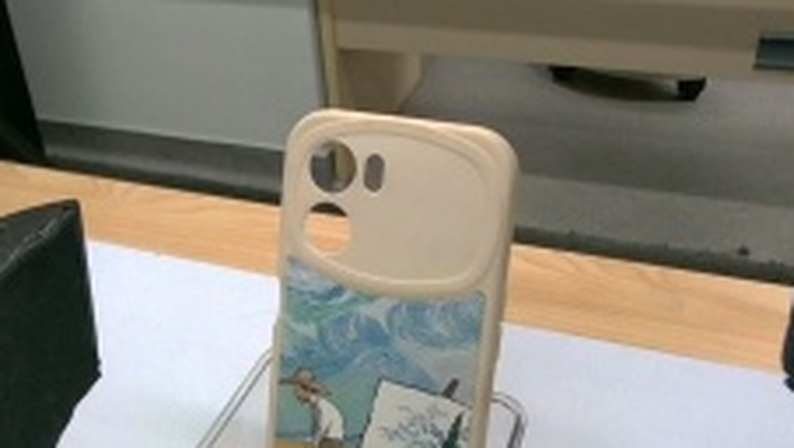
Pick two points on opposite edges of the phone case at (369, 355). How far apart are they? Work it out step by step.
True span ≈ 8.0 cm
Opposite edges: (273, 348), (493, 364)
Span in the image = √((493 - 273)² + (364 - 348)²) = 221 px
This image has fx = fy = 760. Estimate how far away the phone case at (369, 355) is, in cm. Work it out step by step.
Distance from the camera = focal length · true span / span in the image = 760 · 8.0 / 221 = 27.5 cm
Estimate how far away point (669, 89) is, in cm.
204.6
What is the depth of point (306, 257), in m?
0.267
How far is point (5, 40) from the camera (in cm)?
151.6
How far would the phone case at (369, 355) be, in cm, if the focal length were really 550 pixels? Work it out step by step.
Distance from the camera = focal length · true span / span in the image = 550 · 8.0 / 221 = 19.9 cm
